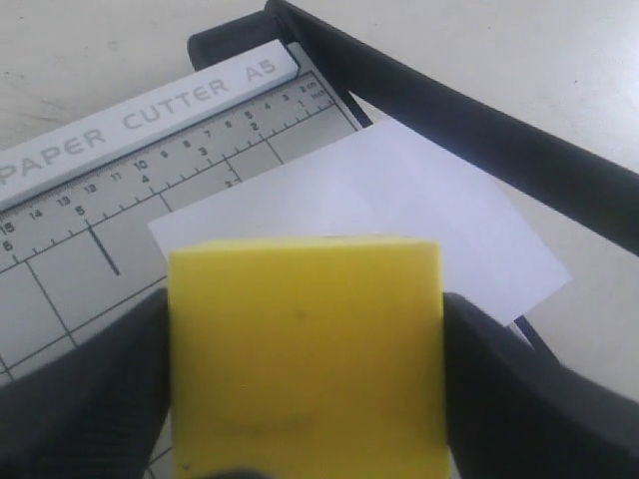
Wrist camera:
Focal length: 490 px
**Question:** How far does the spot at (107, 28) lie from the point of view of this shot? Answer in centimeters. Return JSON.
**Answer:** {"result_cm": 26.5}

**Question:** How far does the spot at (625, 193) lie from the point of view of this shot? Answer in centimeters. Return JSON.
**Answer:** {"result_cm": 14.2}

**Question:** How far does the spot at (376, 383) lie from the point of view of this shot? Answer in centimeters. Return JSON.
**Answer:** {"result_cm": 7.5}

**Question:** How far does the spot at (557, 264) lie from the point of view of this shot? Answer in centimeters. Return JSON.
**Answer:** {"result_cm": 22.2}

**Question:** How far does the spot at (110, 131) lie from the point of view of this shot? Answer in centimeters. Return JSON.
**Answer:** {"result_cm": 19.1}

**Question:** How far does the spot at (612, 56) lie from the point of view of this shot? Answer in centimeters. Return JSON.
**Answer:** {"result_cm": 33.9}

